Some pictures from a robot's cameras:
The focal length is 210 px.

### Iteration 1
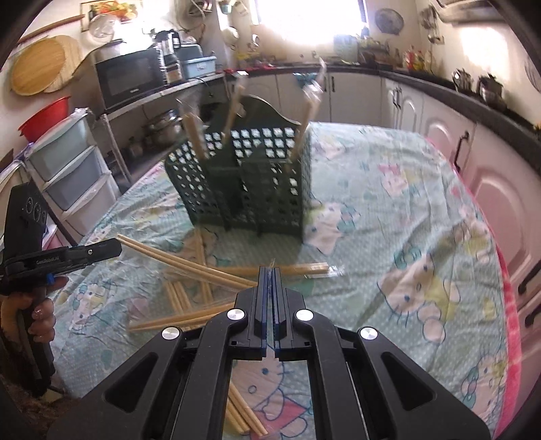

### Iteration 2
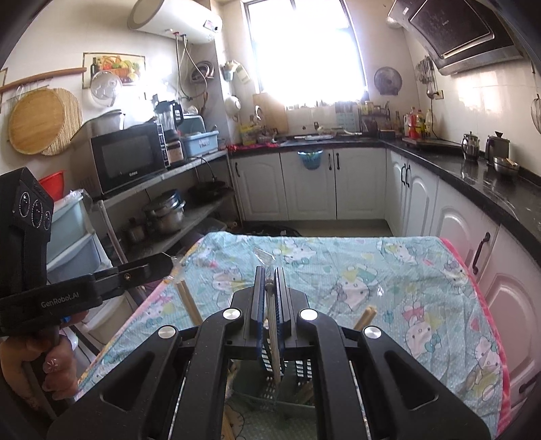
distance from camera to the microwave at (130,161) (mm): 778
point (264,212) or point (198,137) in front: point (198,137)
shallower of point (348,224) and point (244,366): point (244,366)
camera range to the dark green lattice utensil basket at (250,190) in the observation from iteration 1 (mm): 227
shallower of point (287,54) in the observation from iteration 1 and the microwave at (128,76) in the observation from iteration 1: microwave at (128,76) in the observation from iteration 1
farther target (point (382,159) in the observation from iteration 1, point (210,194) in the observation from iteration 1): point (382,159) in the observation from iteration 1
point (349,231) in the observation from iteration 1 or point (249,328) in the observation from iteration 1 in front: point (249,328) in the observation from iteration 1
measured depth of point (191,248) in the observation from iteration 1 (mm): 269
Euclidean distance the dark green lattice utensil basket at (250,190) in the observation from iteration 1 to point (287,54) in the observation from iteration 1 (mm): 2126
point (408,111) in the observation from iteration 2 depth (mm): 1432
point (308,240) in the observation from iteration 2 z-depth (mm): 581
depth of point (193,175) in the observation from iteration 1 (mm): 238
